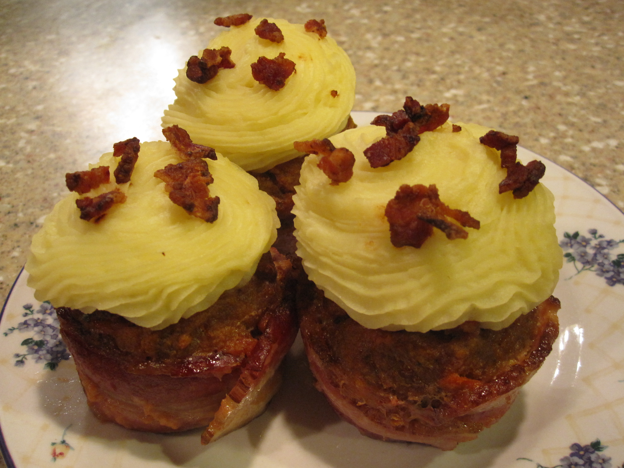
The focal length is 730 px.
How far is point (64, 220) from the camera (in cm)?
20.4
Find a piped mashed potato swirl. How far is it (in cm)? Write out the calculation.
Position in the image: (440, 263)
Opposite edges: (293, 212), (562, 257)
Apparent size = √((562 − 293)² + (257 − 212)²) = 273 px
Physical size ≈ 7.2 cm
Distance = focal length × physical size ÷ apparent size = 730 × 7.2 ÷ 273 = 19.3 cm
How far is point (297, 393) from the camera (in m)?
0.25
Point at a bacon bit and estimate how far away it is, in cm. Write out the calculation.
Position in the image: (423, 216)
Opposite edges: (386, 211), (479, 223)
Apparent size = √((479 − 386)² + (223 − 211)²) = 94 px
Physical size ≈ 2.4 cm
Distance = focal length × physical size ÷ apparent size = 730 × 2.4 ÷ 94 = 18.6 cm
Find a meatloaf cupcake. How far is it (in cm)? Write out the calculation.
Position in the image: (425, 274)
Opposite edges: (412, 100), (432, 444)
Apparent size = √((432 − 412)² + (444 − 100)²) = 345 px
Physical size ≈ 9.4 cm
Distance = focal length × physical size ÷ apparent size = 730 × 9.4 ÷ 345 = 19.9 cm
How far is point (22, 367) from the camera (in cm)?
24.0
